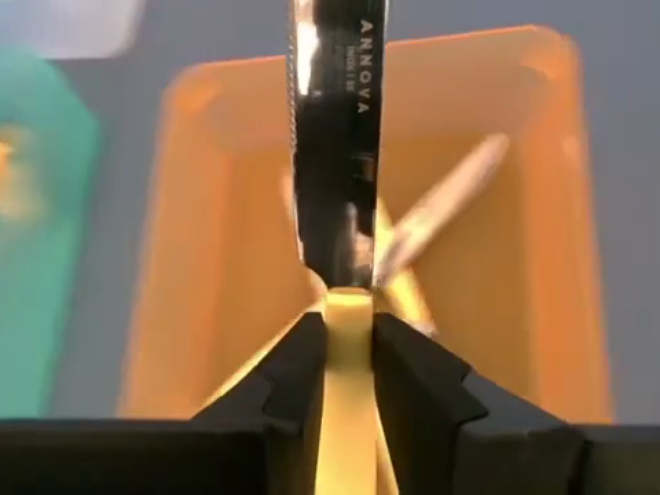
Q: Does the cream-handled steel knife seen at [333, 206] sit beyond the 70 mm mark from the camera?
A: Yes
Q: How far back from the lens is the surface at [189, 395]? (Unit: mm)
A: Approximately 220 mm.
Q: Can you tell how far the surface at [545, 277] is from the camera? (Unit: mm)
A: It's 228 mm away.
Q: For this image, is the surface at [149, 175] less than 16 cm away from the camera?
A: No
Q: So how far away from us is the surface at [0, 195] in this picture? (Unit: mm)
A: Estimated at 310 mm.
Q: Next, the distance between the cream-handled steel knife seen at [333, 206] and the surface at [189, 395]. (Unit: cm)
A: They're about 16.7 cm apart.
